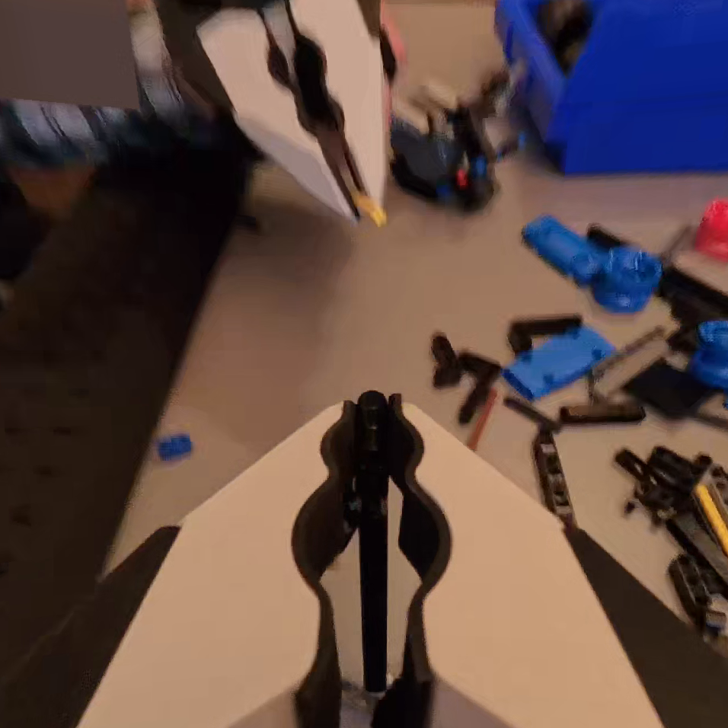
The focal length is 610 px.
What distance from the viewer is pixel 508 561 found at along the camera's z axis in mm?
84

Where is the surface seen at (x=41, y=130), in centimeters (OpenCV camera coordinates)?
(-19.4, -13.5, 40.3)

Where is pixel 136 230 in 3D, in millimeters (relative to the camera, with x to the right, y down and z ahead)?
(-128, -71, 366)

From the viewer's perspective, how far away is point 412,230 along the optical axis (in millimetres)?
399

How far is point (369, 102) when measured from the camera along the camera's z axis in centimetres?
24.9

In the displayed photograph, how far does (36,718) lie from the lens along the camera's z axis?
6.1 cm

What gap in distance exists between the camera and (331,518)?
3.92 inches

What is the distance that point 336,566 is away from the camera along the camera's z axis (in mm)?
233

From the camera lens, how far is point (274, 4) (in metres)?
0.286

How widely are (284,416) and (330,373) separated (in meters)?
0.035

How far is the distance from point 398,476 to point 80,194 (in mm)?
349

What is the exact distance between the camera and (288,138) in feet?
0.812

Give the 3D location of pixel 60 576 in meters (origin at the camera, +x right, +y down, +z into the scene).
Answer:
(-0.110, 0.078, 0.214)

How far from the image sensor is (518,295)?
0.353m
